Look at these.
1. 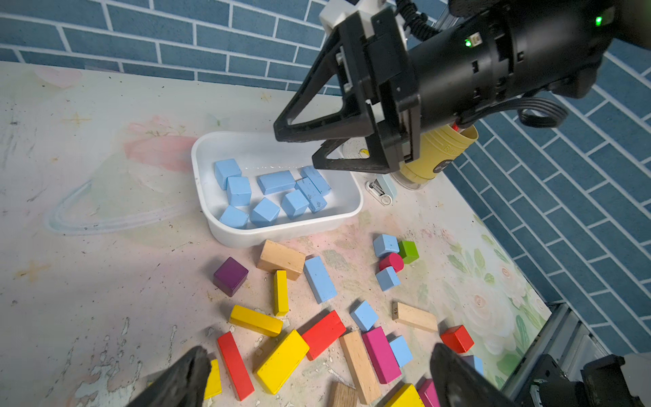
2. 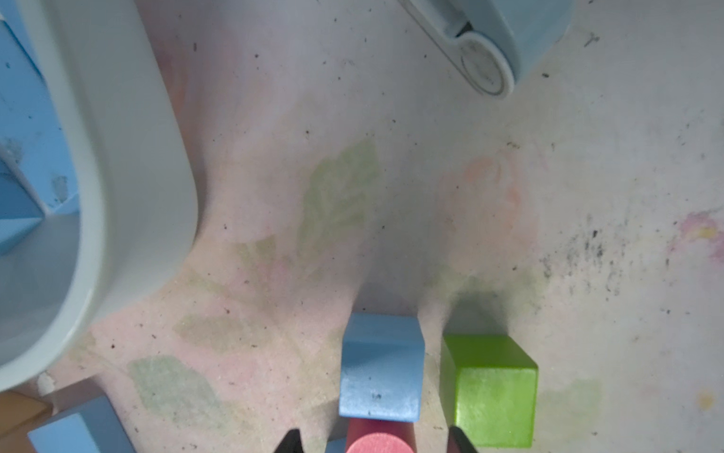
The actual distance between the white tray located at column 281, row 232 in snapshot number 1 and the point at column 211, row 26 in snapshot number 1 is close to 40.4 cm.
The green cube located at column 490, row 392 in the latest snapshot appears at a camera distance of 10.9 cm.
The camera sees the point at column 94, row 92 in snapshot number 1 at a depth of 36.2 cm.
